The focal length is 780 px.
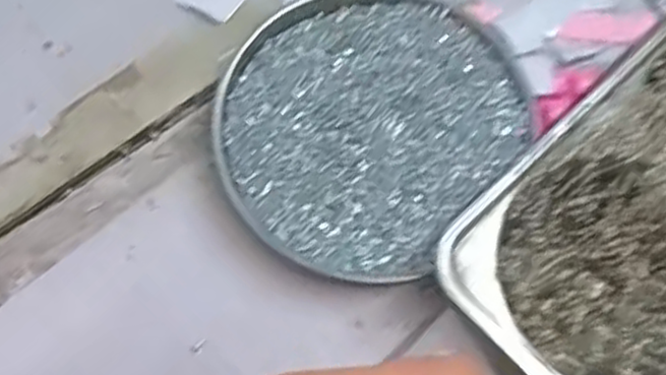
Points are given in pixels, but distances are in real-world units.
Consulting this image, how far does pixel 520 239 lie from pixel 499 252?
0.034ft

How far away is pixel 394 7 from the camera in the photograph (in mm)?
357

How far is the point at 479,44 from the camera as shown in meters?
0.350

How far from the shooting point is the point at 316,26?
356 mm

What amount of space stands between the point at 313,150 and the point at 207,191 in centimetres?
5.1

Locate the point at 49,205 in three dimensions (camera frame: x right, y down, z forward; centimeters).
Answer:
(-12.3, 0.8, 34.0)

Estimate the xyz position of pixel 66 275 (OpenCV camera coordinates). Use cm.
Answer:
(-11.3, 3.8, 33.4)

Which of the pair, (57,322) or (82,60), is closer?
(57,322)

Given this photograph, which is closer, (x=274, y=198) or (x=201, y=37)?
(x=274, y=198)

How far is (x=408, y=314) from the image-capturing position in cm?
32.4

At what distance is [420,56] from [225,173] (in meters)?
0.102

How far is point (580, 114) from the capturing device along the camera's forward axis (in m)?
0.314

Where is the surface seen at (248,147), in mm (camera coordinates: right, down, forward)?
(-36, -17, 335)

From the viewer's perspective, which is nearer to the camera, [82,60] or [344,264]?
[344,264]

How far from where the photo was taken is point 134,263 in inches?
13.23

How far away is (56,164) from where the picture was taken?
1.123 feet

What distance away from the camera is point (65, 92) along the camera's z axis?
0.354 m

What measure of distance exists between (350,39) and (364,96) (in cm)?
2.9

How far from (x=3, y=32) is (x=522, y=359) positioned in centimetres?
27.3

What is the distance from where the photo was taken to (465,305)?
283mm

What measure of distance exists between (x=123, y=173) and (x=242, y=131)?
5.8 cm
